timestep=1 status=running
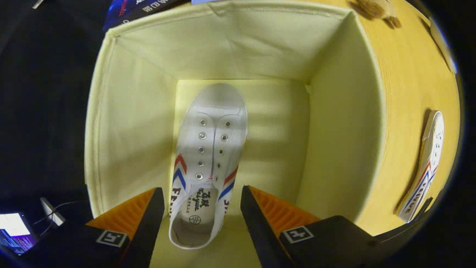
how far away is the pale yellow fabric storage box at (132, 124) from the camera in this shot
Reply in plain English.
From the lens, the pale yellow fabric storage box at (132, 124) is about 16.0cm away.

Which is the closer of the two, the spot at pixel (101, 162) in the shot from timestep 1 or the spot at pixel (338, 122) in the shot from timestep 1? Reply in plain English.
Of the spot at pixel (338, 122) in the shot from timestep 1 and the spot at pixel (101, 162) in the shot from timestep 1, the one nearer the lens is the spot at pixel (101, 162) in the shot from timestep 1.

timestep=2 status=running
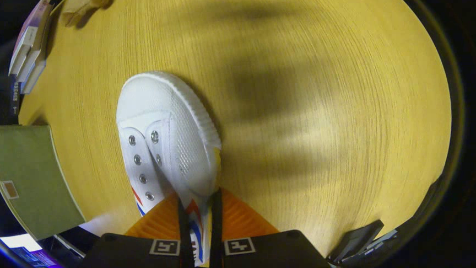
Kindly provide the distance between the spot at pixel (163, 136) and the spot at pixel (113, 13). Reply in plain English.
As the crow flies, the spot at pixel (163, 136) to the spot at pixel (113, 13) is 25.3cm.

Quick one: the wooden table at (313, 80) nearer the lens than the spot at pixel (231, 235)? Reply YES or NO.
NO

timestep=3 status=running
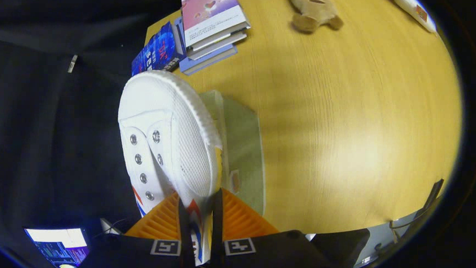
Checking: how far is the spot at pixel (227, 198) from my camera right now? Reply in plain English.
The camera sees the spot at pixel (227, 198) at a depth of 12.6cm.

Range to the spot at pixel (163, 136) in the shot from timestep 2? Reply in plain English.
The spot at pixel (163, 136) in the shot from timestep 2 has a depth from the camera of 11.8cm.

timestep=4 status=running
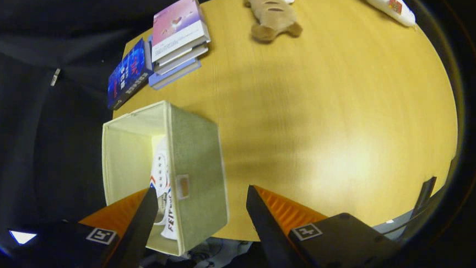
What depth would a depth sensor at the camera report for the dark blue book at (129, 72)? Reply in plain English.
The dark blue book at (129, 72) appears at a camera distance of 46.4cm.

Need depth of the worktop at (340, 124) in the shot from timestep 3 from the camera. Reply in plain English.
The worktop at (340, 124) in the shot from timestep 3 is at a depth of 31.4cm.

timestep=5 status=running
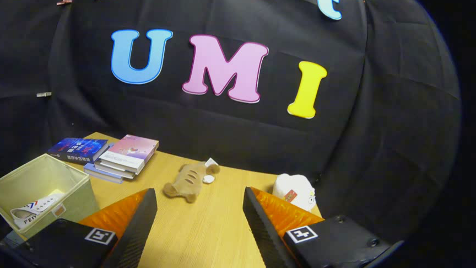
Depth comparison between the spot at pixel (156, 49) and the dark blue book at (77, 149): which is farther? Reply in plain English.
Between the spot at pixel (156, 49) and the dark blue book at (77, 149), the more distant from the lens is the spot at pixel (156, 49).

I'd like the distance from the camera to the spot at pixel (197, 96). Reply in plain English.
In camera coordinates, the spot at pixel (197, 96) has a depth of 79.2cm.

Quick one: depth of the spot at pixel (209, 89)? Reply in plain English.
The z-distance from the camera to the spot at pixel (209, 89) is 78.3cm.

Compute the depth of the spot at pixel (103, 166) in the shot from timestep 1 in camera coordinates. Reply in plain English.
The estimated depth of the spot at pixel (103, 166) in the shot from timestep 1 from the camera is 12.3cm.

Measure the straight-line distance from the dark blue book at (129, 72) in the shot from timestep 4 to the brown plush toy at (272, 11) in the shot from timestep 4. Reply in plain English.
The 3D distance between the dark blue book at (129, 72) in the shot from timestep 4 and the brown plush toy at (272, 11) in the shot from timestep 4 comes to 46.1cm.

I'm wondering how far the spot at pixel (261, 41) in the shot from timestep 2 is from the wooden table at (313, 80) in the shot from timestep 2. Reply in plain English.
The direct distance between the wooden table at (313, 80) in the shot from timestep 2 and the spot at pixel (261, 41) in the shot from timestep 2 works out to 5.8cm.

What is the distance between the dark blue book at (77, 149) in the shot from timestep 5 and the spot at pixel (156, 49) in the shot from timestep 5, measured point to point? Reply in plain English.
The actual distance between the dark blue book at (77, 149) in the shot from timestep 5 and the spot at pixel (156, 49) in the shot from timestep 5 is close to 63.5cm.

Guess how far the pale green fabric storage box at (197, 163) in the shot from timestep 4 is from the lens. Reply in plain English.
The distance from the camera to the pale green fabric storage box at (197, 163) in the shot from timestep 4 is 29.0cm.

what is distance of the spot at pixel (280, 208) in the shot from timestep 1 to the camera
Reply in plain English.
The spot at pixel (280, 208) in the shot from timestep 1 appears at a camera distance of 11.1cm.

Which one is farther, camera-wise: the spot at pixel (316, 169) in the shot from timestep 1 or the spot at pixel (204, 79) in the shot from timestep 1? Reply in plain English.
Of the two, the spot at pixel (316, 169) in the shot from timestep 1 and the spot at pixel (204, 79) in the shot from timestep 1, the farther is the spot at pixel (204, 79) in the shot from timestep 1.

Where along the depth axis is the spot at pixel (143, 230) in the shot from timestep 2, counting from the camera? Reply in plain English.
The spot at pixel (143, 230) in the shot from timestep 2 appears at a camera distance of 7.8cm.

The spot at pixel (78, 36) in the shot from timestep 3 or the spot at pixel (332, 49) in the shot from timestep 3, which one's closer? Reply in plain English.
Comparing the spot at pixel (332, 49) in the shot from timestep 3 with the spot at pixel (78, 36) in the shot from timestep 3, the nearer to the camera is the spot at pixel (332, 49) in the shot from timestep 3.

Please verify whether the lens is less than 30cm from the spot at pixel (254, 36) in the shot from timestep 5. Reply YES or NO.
NO

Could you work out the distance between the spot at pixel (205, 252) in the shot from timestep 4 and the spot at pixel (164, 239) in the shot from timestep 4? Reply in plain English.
A string stretched from the spot at pixel (205, 252) in the shot from timestep 4 to the spot at pixel (164, 239) in the shot from timestep 4 would measure 172.0cm.

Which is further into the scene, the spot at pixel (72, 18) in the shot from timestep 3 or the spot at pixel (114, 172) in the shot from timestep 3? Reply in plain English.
Comparing the spot at pixel (72, 18) in the shot from timestep 3 with the spot at pixel (114, 172) in the shot from timestep 3, the object at greater depth is the spot at pixel (114, 172) in the shot from timestep 3.

